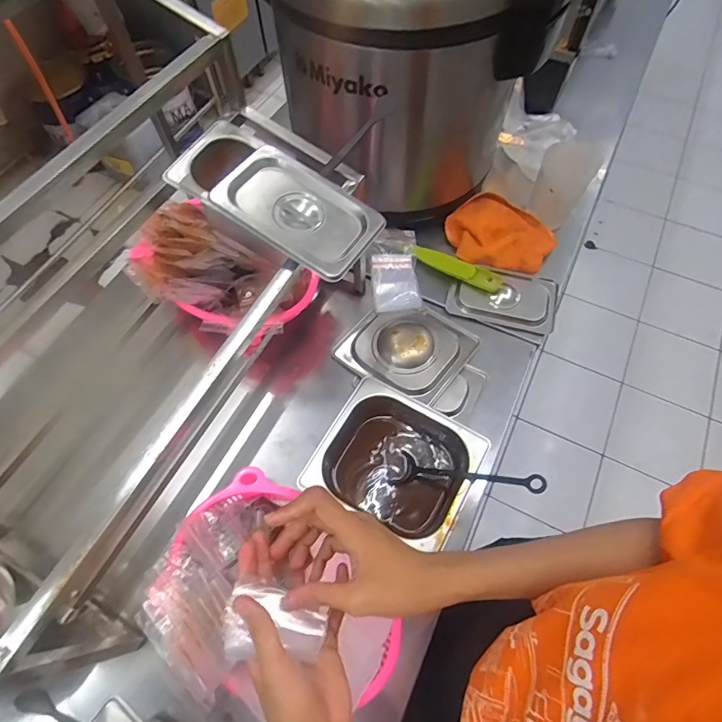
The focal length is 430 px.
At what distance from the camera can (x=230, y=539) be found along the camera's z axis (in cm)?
50.0

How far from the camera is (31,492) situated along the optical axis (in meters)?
0.673

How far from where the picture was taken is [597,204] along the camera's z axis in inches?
66.81

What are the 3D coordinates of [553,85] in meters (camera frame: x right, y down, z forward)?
(0.381, -0.543, 0.842)

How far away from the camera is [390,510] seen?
52.1cm

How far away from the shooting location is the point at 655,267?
161.1 cm

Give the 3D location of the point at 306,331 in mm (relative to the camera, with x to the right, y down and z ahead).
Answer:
(-94, -51, 732)

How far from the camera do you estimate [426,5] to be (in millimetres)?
527

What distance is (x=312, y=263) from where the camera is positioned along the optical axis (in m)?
0.441

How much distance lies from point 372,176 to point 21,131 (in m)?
2.088

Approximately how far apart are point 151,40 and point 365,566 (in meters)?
1.634

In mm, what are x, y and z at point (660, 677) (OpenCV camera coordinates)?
(147, 155, 210)

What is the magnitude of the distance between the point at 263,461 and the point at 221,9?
209.9 cm

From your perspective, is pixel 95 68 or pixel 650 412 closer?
pixel 650 412

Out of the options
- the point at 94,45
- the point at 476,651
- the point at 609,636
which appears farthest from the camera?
the point at 94,45

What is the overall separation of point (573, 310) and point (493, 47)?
118.9 cm

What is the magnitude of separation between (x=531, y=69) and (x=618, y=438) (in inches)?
55.48

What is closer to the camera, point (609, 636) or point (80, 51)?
point (609, 636)

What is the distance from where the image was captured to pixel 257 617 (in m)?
0.329

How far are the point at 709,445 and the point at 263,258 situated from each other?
162.4cm

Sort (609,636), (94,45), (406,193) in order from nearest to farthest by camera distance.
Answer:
(609,636) → (406,193) → (94,45)

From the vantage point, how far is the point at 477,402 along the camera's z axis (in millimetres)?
655

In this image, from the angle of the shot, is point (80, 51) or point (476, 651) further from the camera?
point (80, 51)
